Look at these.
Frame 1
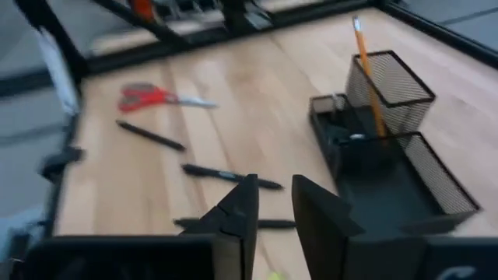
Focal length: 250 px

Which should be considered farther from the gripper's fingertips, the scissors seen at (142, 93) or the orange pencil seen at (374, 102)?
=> scissors
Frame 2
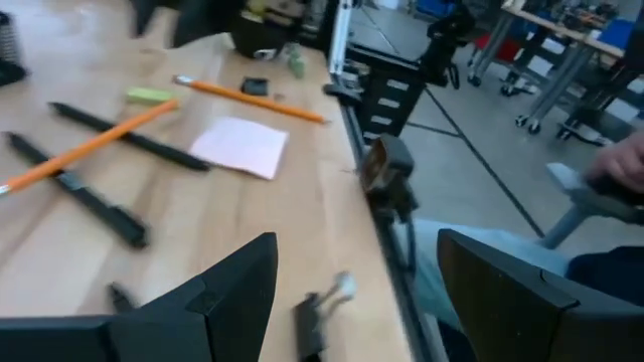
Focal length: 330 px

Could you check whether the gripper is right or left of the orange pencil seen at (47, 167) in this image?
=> right
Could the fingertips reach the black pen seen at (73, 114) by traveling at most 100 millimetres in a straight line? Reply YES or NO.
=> NO
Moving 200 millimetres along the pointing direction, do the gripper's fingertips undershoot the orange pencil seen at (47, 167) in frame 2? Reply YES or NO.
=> NO
